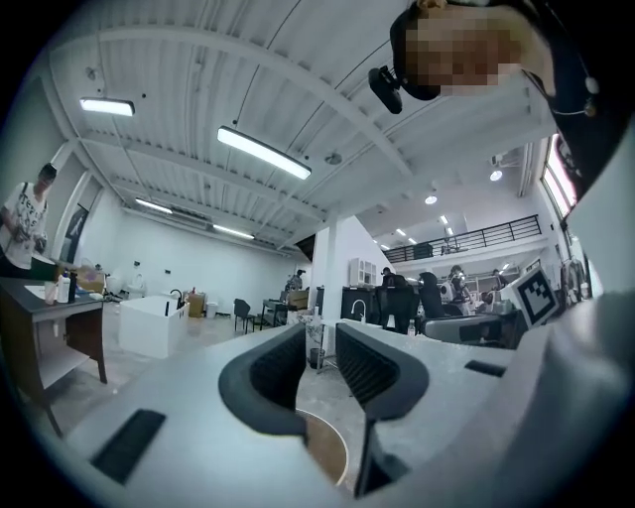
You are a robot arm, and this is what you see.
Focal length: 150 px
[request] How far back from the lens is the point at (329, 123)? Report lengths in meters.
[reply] 1.331 m.
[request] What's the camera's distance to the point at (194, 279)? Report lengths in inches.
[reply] Approximately 145.2 in.
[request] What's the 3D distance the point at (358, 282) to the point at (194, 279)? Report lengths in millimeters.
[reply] Approximately 4706 mm.
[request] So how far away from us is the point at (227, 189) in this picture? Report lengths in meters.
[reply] Estimated at 2.538 m.
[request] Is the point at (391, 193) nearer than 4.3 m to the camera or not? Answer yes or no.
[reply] yes
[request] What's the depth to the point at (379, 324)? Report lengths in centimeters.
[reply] That's 175.1 cm.
